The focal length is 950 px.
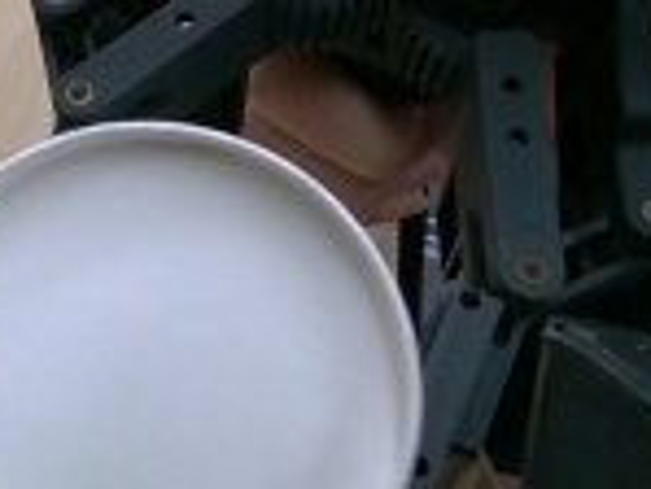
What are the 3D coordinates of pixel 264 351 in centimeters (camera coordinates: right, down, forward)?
(-0.6, 1.0, 9.2)

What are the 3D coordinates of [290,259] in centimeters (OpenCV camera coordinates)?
(-0.4, 0.2, 9.3)

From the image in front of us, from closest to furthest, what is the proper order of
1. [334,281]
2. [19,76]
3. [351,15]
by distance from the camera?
[334,281], [351,15], [19,76]

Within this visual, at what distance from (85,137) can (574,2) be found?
0.118 m

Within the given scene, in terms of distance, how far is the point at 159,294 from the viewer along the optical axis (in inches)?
3.59

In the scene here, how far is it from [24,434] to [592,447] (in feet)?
0.175

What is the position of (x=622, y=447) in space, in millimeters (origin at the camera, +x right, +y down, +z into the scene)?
(25, 18, 90)

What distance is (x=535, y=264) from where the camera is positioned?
15.3cm

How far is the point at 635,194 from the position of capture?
0.528 feet

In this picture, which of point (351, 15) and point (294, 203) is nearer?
point (294, 203)

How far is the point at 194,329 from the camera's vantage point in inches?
3.59

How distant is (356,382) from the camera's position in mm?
92

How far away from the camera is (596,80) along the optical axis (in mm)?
173

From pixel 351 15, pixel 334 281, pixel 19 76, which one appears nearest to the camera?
pixel 334 281

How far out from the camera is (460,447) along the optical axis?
14.2 centimetres

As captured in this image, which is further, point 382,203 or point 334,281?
point 382,203

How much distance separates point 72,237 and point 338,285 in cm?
2.6

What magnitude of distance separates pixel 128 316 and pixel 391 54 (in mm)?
105

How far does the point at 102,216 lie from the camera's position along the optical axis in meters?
0.092

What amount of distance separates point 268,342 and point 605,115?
0.095 meters

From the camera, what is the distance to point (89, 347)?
0.296 ft
